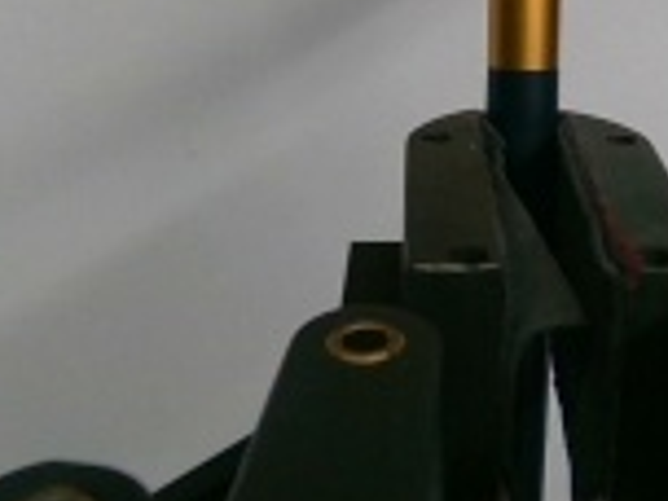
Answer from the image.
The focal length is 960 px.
I'd like to know the distance between the spot at pixel (358,375) and the spot at pixel (54,243).
A) 7.0 inches B) 2.5 inches C) 3.5 inches D) 5.0 inches
D
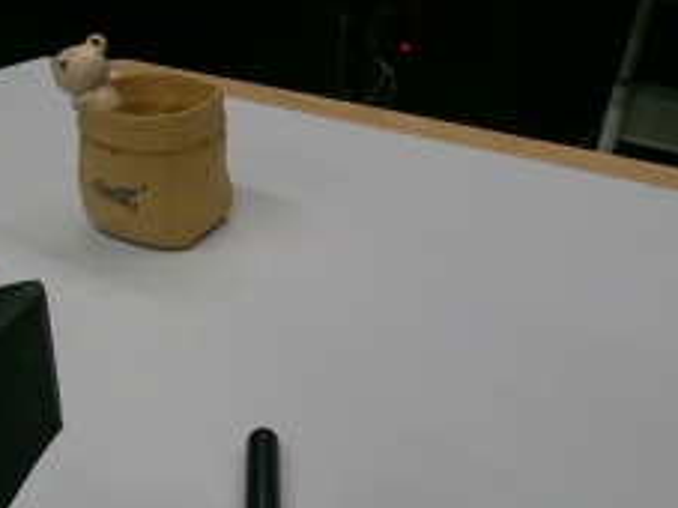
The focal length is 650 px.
I'd like to know the distance between the spot at pixel (664,147) and the spot at pixel (503,431).
A) 37.1 inches B) 63.2 inches
B
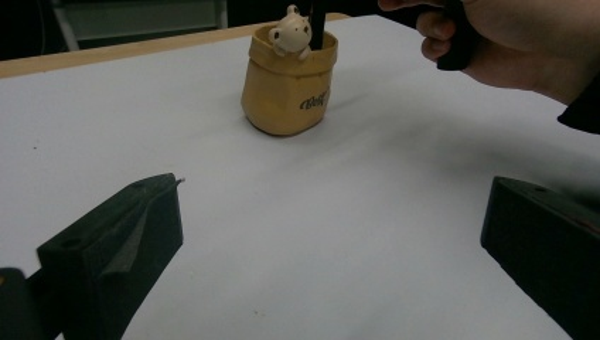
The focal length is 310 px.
I'd like to know the distance between the spot at pixel (65,98) and the small cream bear at (293,29).
A) 9.2 inches B) 16.6 inches
A
